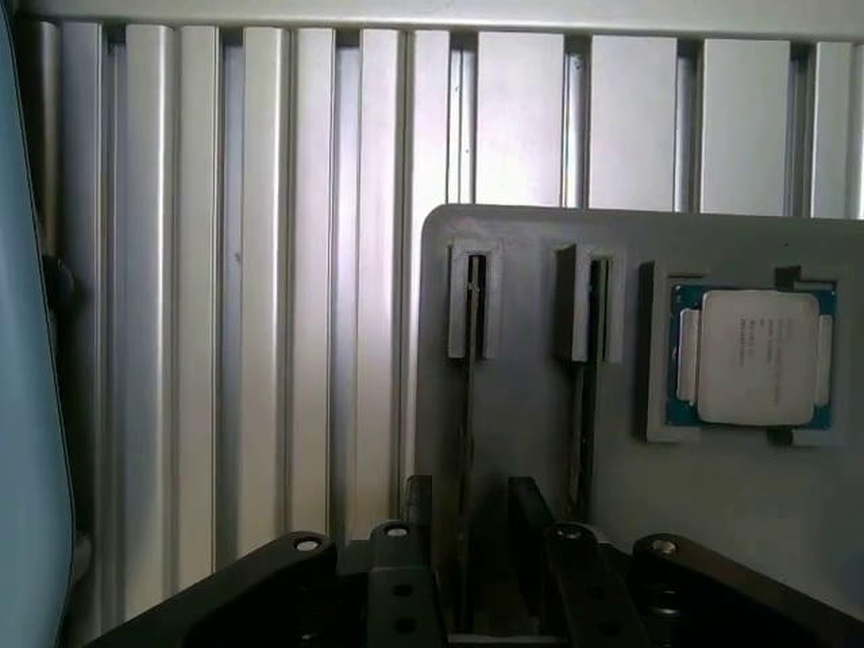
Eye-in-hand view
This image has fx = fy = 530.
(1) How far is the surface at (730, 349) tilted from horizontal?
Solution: about 1°
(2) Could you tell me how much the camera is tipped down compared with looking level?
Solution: about 89°
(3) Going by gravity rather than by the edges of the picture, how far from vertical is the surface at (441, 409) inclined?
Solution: about 85°
